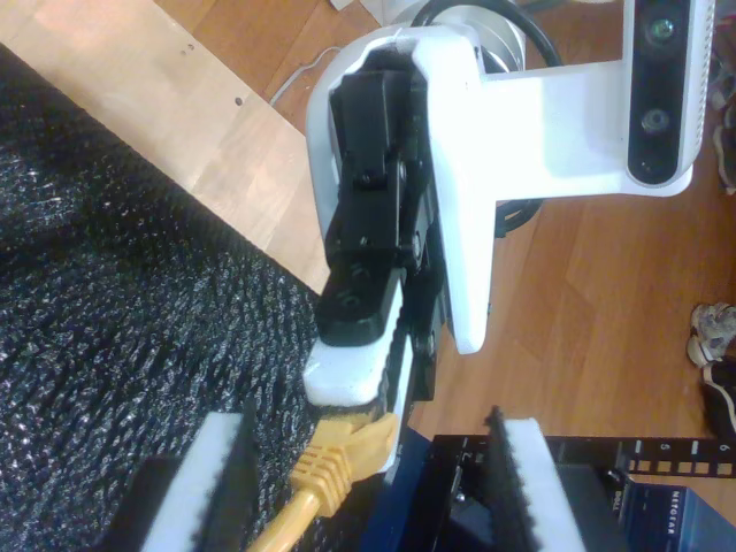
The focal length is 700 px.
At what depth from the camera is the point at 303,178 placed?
0.690 m

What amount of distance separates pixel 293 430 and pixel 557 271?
6.460 ft

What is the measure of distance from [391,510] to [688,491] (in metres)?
0.261

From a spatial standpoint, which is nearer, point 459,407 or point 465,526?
point 465,526

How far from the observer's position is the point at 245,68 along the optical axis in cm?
163.0

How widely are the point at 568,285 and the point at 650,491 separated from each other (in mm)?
1962

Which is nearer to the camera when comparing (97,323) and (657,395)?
(97,323)

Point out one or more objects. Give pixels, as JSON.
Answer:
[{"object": "yellow boot", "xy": [330, 464]}]

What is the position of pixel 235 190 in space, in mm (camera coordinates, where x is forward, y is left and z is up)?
(638, 128, 75)

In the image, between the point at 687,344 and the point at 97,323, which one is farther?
the point at 687,344

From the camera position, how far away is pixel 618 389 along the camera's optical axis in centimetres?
253.7

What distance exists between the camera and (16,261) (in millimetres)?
426

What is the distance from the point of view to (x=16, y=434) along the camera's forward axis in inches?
16.34

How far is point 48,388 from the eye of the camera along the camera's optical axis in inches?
16.90

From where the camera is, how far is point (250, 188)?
648mm

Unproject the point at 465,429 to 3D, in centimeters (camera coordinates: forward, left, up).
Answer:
(198.8, -25.2, -44.3)

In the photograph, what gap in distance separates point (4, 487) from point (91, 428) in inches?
2.25

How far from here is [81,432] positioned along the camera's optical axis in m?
0.438
